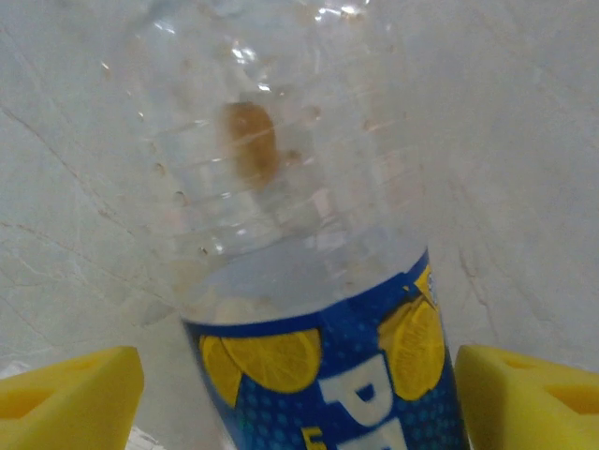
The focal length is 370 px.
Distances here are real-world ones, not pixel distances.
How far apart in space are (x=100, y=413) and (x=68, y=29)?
0.324ft

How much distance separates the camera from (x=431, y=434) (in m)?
0.07

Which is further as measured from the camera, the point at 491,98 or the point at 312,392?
the point at 491,98

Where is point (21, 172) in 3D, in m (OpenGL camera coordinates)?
(-0.077, 0.015, -0.103)

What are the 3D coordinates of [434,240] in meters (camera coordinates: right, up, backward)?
(0.047, -0.005, -0.123)

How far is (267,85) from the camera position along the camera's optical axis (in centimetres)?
11.0

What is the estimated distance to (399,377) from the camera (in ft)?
0.21

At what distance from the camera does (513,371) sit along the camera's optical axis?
0.07 metres

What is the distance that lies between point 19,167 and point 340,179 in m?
0.09

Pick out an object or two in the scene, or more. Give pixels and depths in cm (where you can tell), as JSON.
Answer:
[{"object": "blue-labelled plastic bottle", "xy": [309, 281]}, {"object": "close bottle", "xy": [281, 187], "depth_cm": 11.3}]

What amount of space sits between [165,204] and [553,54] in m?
0.14

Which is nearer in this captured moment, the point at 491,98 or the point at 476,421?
the point at 476,421

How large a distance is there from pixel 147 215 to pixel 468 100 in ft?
0.35

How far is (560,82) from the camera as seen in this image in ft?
0.41

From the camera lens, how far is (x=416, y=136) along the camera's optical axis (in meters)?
0.12

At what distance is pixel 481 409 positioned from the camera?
0.08 m

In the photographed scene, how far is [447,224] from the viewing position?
12.3 cm

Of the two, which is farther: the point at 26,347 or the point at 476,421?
the point at 26,347
